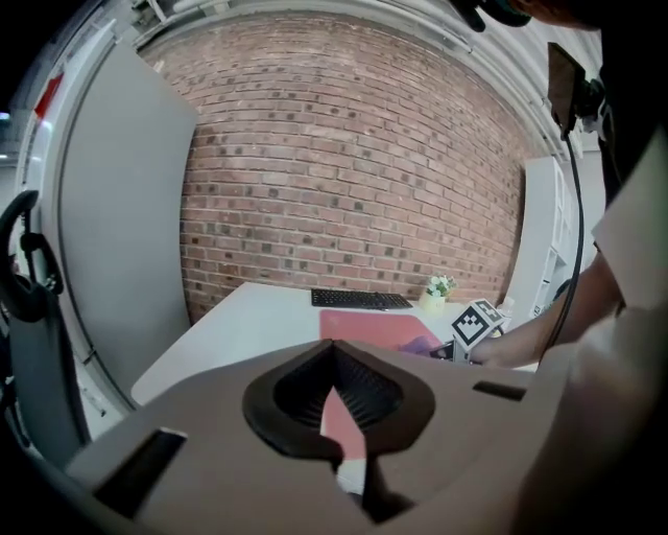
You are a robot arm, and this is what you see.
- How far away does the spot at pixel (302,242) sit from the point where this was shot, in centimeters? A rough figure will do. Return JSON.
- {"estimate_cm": 66}
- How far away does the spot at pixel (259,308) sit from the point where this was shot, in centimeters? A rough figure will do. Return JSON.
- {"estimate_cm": 49}
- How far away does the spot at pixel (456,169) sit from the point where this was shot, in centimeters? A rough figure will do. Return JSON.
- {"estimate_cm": 64}
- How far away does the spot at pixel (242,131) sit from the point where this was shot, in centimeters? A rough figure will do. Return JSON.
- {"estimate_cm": 50}
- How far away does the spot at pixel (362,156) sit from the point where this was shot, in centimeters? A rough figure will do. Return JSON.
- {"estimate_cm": 59}
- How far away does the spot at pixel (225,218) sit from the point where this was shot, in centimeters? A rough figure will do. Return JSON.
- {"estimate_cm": 59}
